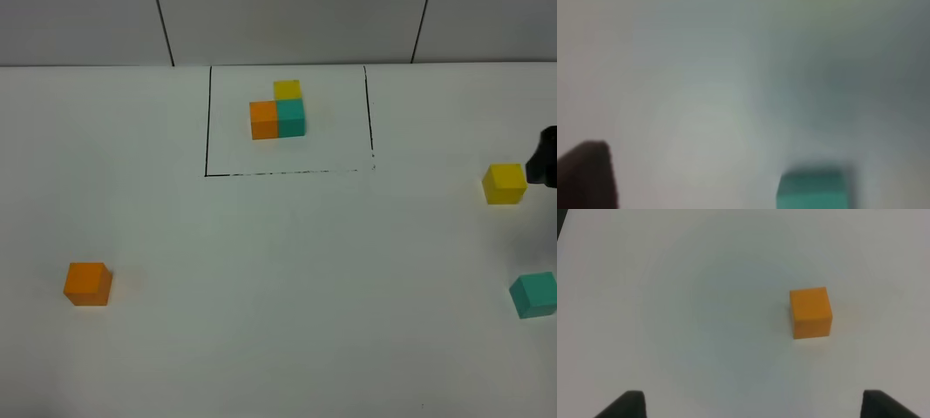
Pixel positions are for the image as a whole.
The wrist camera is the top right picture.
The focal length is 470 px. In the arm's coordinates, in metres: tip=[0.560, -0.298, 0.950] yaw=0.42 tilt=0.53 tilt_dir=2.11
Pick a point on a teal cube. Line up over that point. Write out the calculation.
Teal cube: at (812, 198)
Where the gripper would land: (796, 123)
Offset right in the picture ≈ 0.009 m
Offset up in the picture ≈ -0.040 m
Picture right, in the arm's axes = (cos(yaw), sin(yaw)) = (cos(0.42), sin(0.42)) = (0.913, 0.408)
Picture up, in the arm's axes = (-sin(yaw), cos(yaw)) = (-0.408, 0.913)
Move = offset right * picture right + offset up * picture up = 0.009 * (0.913, 0.408) + (-0.040) * (-0.408, 0.913) = (0.025, -0.033) m
Target = tip + move = (0.560, -0.298) + (0.025, -0.033) = (0.585, -0.331) m
Distance to move = sqrt(0.025^2 + (-0.033)^2) = 0.041 m
Lined up before moving (within 0.02 m)? 0.041 >= 0.02, so no
